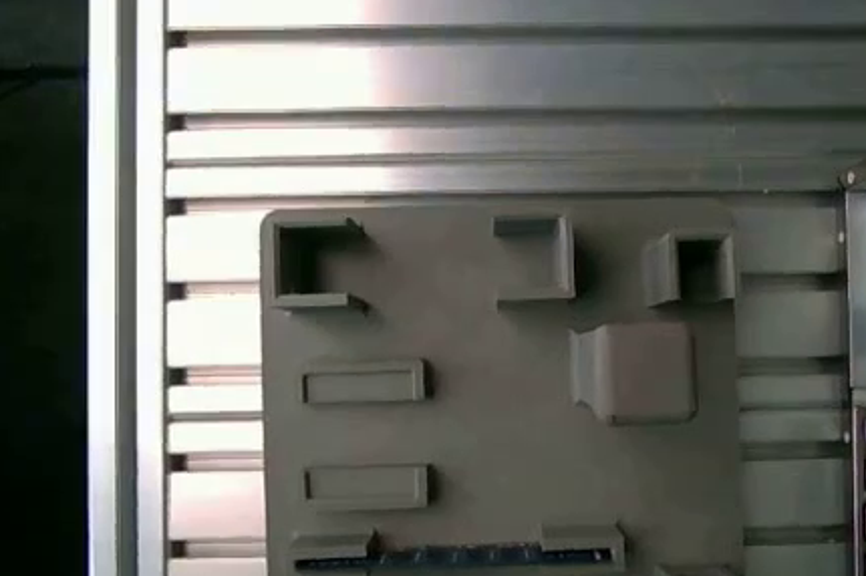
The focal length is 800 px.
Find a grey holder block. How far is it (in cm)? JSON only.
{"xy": [633, 369], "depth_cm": 22.8}
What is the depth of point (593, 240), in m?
0.37
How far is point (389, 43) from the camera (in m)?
0.38
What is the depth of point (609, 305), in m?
0.37
